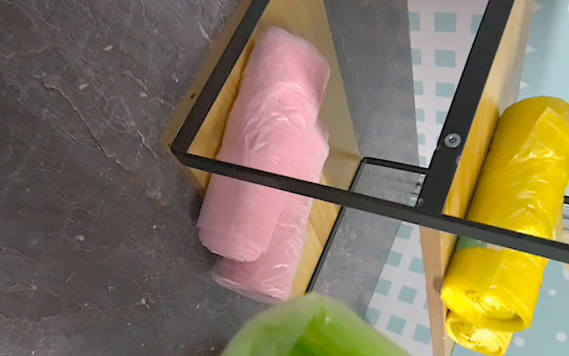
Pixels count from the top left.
the spot at <286, 289> observed depth: 35.9 cm.
the spot at <311, 261> observed depth: 52.8 cm.
the spot at <45, 320> observed depth: 25.2 cm.
the spot at <158, 110> observed depth: 30.4 cm.
